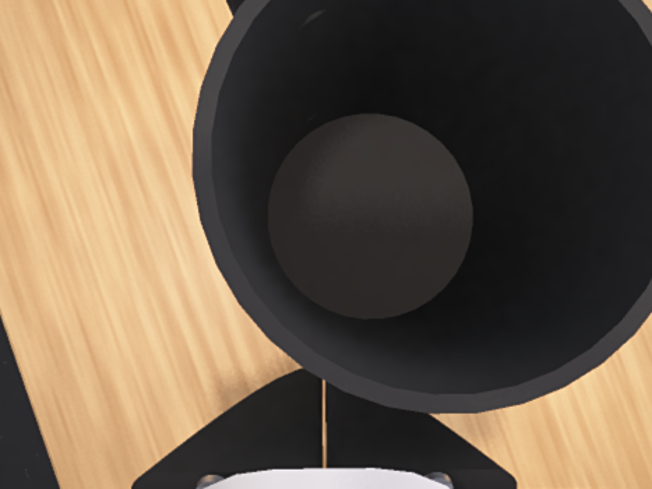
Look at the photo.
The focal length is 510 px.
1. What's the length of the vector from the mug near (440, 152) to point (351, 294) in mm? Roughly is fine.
62 mm
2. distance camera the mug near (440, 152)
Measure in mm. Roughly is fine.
189 mm
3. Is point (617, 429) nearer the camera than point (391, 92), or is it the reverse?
point (391, 92)
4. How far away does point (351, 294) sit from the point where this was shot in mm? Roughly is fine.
186 mm
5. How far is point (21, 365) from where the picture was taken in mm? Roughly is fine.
185 mm
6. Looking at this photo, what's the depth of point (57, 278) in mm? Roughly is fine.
187 mm
